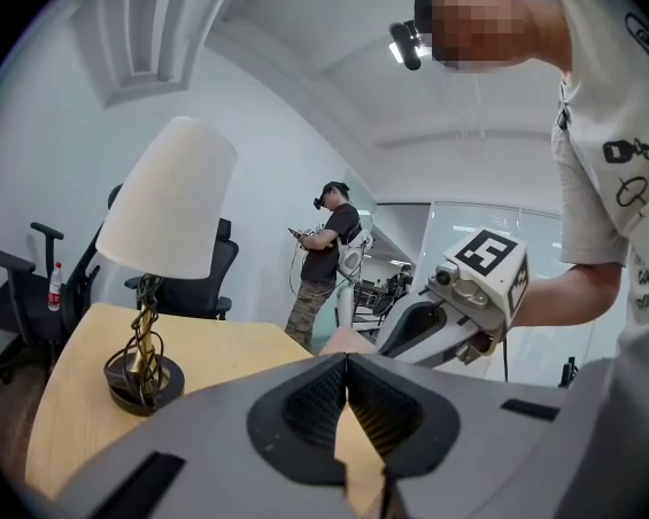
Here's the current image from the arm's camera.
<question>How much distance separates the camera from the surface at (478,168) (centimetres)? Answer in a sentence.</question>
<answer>The surface at (478,168) sits 160.6 centimetres from the camera.</answer>
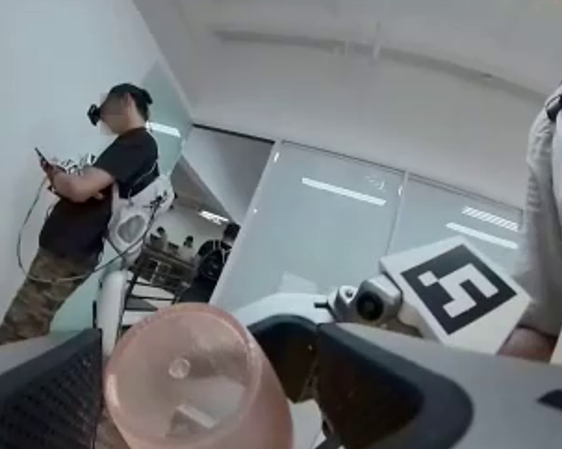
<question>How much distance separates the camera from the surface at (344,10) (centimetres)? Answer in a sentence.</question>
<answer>The surface at (344,10) sits 205.1 centimetres from the camera.</answer>
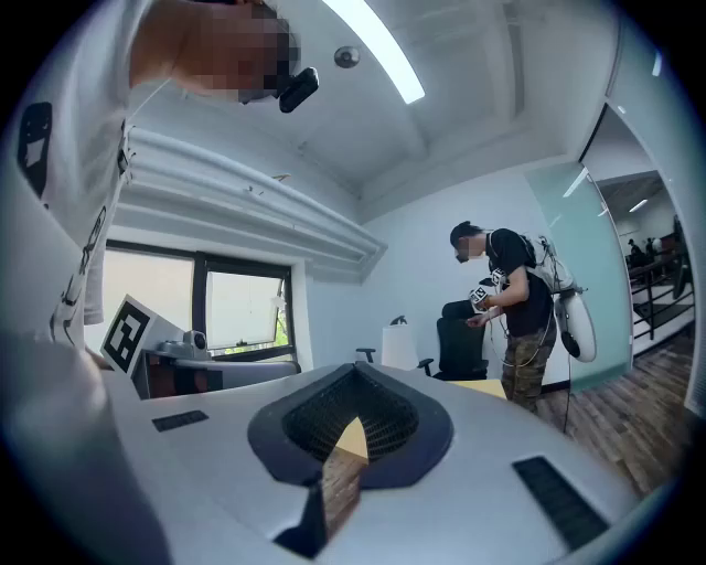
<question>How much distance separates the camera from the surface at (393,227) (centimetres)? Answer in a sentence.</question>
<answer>The surface at (393,227) sits 215.9 centimetres from the camera.</answer>
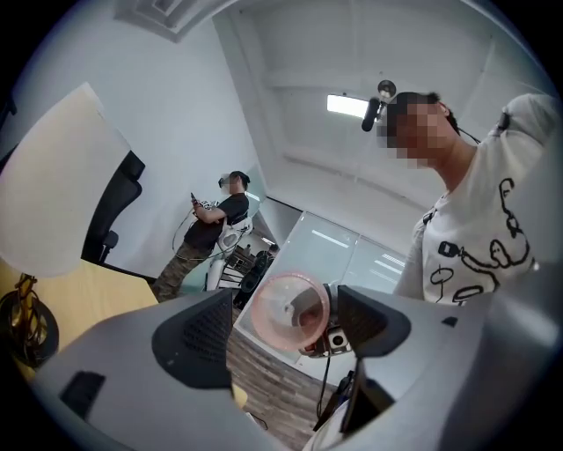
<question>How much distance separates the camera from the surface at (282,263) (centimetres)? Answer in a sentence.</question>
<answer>The surface at (282,263) sits 209.6 centimetres from the camera.</answer>
